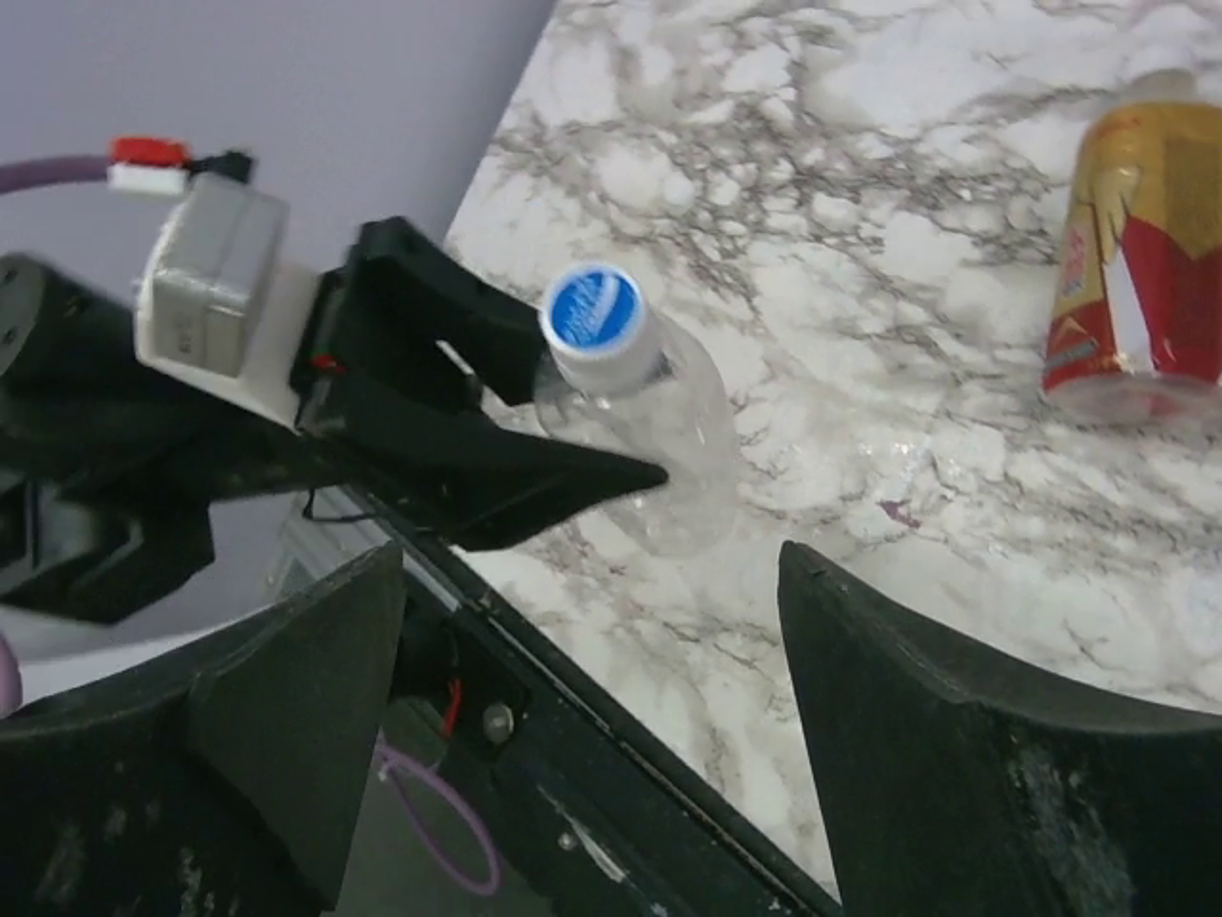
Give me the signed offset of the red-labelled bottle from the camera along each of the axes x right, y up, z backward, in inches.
9.3, 3.8, -13.1
